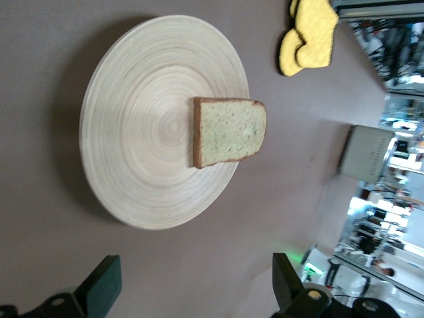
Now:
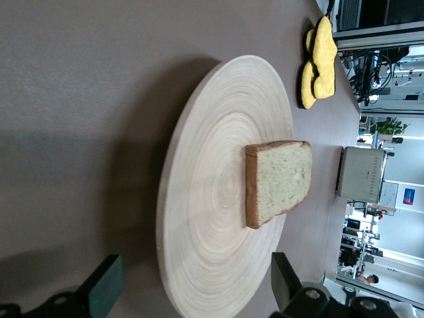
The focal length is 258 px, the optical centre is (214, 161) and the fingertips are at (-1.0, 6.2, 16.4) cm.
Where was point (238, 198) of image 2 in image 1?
[184, 141]
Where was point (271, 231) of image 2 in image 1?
[220, 176]
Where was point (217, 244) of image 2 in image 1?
[157, 172]
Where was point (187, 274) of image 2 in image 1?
[116, 182]
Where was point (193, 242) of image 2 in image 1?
[127, 161]
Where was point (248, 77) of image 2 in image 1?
[186, 35]
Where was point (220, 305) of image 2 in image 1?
[152, 217]
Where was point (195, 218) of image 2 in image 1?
[131, 144]
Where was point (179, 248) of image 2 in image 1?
[108, 159]
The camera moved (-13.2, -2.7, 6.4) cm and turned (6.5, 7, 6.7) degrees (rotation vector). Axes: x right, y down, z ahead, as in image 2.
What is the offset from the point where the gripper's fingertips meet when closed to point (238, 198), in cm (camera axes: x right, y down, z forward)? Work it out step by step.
In image 1: (184, 141)
Lens distortion: small
With the camera's turn undone = (184, 141) rotated by (-6.5, -7, -6.7) degrees = (151, 176)
Parallax in x = 151 - 238 = -87 px
Pixels from centre = 151 - 214 = -63 px
Depth = (focal length * move right - pixels from centre * move ahead) / parallax = (258 * (-13.2) - (-63) * 6.4) / (-87) = (-3405.6 - (-403.2)) / (-87) = -3002.4 / (-87) = 34.5 cm
Right of the camera = (x - centre x) * depth / focal length = (238 - 214) * 34.5 / 258 = 3.2 cm
Down from the camera = (y - centre y) * depth / focal length = (198 - 161) * 34.5 / 258 = 4.9 cm
From the fingertips = (right, down, depth) - fingertips = (3.2, 4.9, 34.5) - (-1.0, 6.2, 16.4) = (4.2, -1.3, 18.1) cm
Would closing now pinch that exact spot? no
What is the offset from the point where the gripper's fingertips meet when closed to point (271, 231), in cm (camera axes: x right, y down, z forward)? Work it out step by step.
In image 1: (220, 176)
Lens distortion: small
With the camera's turn undone = (220, 176) rotated by (-6.5, -7, -6.7) degrees = (192, 207)
Parallax in x = 192 - 271 = -79 px
Pixels from centre = 192 - 214 = -22 px
Depth = (focal length * move right - pixels from centre * move ahead) / parallax = (258 * (-13.2) - (-22) * 6.4) / (-79) = (-3405.6 - (-140.8)) / (-79) = -3264.8 / (-79) = 41.3 cm
Right of the camera ≈ 9.3 cm
Down from the camera ≈ 11.2 cm
From the fingertips = (right, down, depth) - fingertips = (9.3, 11.2, 41.3) - (-1.0, 6.2, 16.4) = (10.3, 5.0, 24.9) cm
Would closing now pinch that exact spot? no
